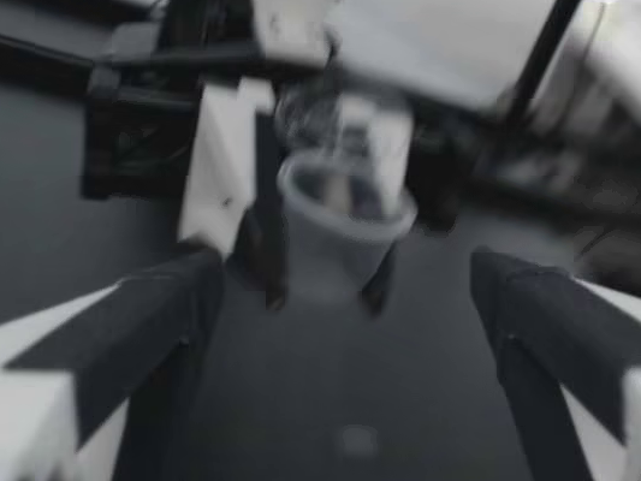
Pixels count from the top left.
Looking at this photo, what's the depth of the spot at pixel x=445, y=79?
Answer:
approximately 85.5 centimetres
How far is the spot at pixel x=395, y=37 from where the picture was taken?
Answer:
approximately 86.6 centimetres
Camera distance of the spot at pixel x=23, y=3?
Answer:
approximately 70.6 centimetres
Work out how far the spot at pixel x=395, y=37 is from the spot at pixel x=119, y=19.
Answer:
approximately 30.7 centimetres
